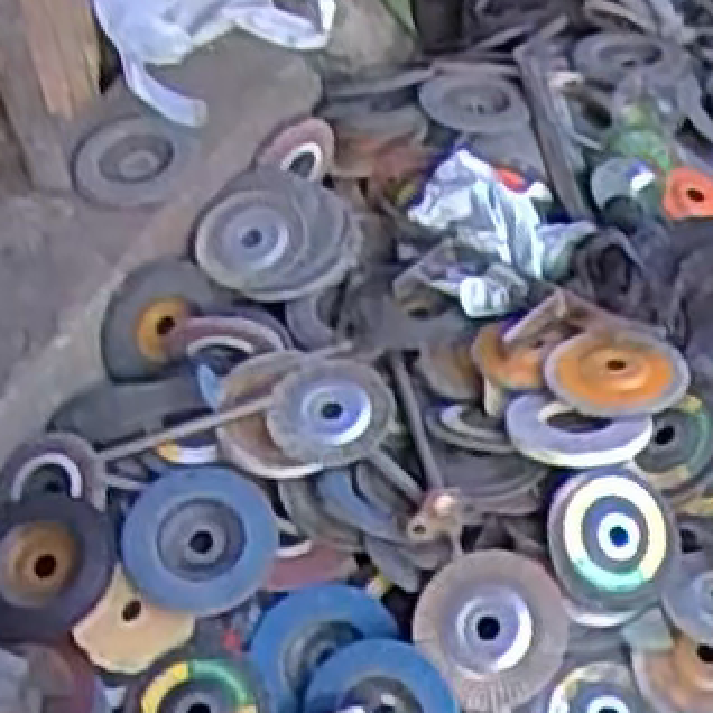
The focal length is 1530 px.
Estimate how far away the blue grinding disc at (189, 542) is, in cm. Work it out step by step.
Edge pixels: (119, 541), (279, 541)
True size ≈ 10.5 cm
Apparent size = 279 - 119 = 160 px
Distance = focal length · true size / apparent size = 1530 · 10.5 / 160 = 100.4 cm
